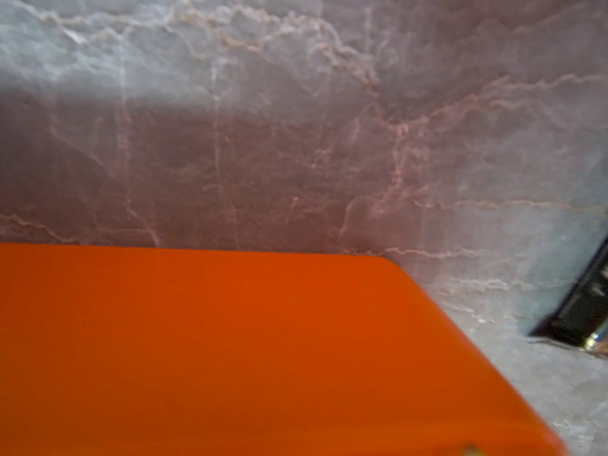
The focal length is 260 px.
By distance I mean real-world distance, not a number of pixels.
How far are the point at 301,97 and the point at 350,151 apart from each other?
0.067 feet

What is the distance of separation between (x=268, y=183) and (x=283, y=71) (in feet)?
0.092

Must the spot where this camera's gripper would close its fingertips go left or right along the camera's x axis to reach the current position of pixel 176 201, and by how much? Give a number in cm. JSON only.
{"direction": "left", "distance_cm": 3.0}

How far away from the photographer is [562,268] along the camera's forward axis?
0.374 ft

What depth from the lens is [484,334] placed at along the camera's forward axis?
0.121 meters

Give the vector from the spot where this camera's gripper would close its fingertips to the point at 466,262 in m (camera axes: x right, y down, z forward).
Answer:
(0.069, -0.037, 0.008)

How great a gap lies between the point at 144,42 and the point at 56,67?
0.022 metres

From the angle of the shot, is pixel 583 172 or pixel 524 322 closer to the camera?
pixel 583 172

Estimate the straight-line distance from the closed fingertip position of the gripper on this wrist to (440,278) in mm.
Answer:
68

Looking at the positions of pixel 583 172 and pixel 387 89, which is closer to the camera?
pixel 387 89

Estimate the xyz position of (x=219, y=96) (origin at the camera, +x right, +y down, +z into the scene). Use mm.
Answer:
(-23, -32, 65)

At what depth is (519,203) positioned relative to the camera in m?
0.098

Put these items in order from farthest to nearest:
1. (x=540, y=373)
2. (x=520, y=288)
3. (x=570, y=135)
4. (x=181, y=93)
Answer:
(x=540, y=373)
(x=520, y=288)
(x=570, y=135)
(x=181, y=93)

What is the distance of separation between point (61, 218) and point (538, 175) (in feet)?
0.502

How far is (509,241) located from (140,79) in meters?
0.131

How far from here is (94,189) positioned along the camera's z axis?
67 millimetres

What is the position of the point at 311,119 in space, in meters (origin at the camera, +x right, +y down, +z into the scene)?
(0.002, -0.029, 0.073)

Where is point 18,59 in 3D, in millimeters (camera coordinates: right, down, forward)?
(-67, -37, 53)

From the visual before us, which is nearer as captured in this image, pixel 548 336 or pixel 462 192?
pixel 462 192

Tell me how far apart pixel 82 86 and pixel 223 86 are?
0.035 metres

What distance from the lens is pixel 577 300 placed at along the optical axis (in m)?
0.115

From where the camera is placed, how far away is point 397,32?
69 millimetres

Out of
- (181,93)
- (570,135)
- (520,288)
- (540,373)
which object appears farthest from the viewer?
(540,373)

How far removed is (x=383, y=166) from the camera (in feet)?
0.270

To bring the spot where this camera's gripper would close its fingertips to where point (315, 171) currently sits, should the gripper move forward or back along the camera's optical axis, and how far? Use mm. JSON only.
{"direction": "back", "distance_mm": 17}

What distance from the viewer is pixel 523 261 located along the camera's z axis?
0.109 metres

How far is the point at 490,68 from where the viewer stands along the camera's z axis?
0.078 metres
